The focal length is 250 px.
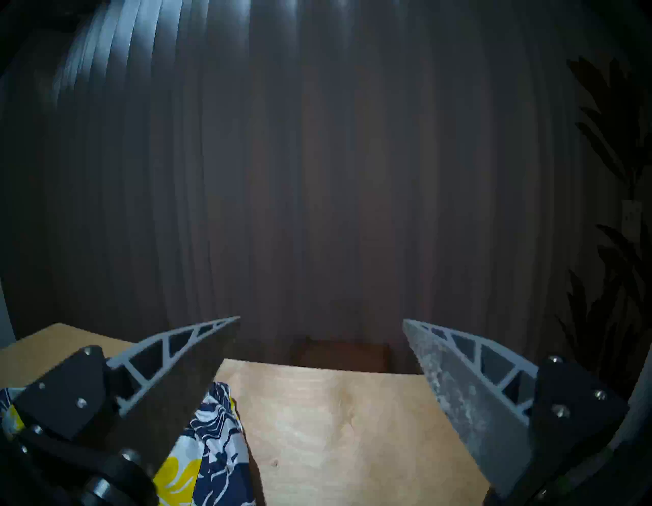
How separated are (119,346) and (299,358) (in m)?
0.827

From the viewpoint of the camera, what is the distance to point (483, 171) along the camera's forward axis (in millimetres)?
845

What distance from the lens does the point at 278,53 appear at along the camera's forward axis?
96.2 centimetres

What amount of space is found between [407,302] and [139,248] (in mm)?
1380

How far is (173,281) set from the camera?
1.228 m

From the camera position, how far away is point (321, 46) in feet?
3.013

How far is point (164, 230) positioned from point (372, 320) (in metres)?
1.095

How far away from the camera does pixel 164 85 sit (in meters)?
1.065

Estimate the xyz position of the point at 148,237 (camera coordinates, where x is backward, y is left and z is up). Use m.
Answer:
(-1.215, 0.909, 0.072)

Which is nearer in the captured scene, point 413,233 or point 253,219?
point 413,233

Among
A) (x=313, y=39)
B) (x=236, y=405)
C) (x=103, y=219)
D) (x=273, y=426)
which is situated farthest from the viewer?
(x=103, y=219)

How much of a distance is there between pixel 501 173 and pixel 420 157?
304 millimetres

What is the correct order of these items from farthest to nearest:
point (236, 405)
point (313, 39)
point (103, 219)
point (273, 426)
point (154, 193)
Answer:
point (103, 219), point (154, 193), point (313, 39), point (236, 405), point (273, 426)

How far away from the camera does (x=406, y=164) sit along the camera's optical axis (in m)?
0.912

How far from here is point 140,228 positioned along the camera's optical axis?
121.8cm

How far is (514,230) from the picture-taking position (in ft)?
2.781

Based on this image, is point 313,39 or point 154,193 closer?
point 313,39

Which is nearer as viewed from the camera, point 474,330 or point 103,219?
point 474,330

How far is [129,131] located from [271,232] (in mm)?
975

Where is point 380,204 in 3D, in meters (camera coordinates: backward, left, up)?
(-0.964, -0.229, 0.183)

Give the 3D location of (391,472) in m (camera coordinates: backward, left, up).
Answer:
(-0.233, -0.076, -0.242)

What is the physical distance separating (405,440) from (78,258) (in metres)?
2.056

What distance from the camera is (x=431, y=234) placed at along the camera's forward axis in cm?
93.0
